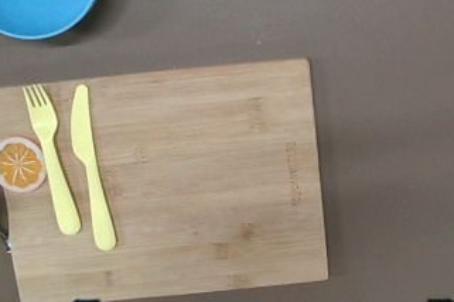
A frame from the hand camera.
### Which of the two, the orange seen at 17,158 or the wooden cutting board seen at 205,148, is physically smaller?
orange

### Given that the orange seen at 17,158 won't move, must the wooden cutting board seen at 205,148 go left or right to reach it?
left

